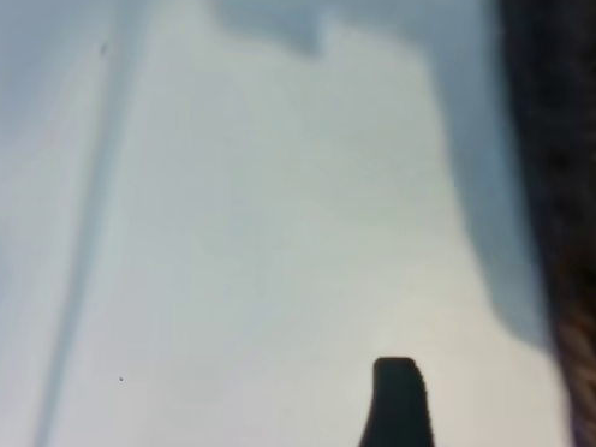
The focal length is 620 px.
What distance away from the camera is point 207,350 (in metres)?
0.247

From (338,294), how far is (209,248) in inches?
2.06

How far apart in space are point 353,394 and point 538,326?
0.076 meters

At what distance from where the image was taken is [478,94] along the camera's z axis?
222 mm

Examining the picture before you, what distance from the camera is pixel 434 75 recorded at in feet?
0.724

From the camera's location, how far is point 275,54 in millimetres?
221

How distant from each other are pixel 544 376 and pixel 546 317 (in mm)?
24

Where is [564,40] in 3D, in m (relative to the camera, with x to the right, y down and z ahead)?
(0.093, -0.064, 0.215)

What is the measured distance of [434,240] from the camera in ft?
0.769

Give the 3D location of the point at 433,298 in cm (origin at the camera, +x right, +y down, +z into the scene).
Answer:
(5.2, 2.9, 23.9)

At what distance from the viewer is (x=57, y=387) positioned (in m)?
0.252

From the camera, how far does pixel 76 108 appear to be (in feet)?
0.746

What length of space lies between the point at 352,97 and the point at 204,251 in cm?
8.0

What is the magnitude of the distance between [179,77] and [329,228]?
78mm

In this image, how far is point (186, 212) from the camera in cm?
23.5

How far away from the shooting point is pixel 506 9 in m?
0.215

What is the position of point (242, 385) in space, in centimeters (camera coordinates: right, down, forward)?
(-2.2, 6.4, 25.0)

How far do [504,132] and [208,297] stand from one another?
0.127 meters
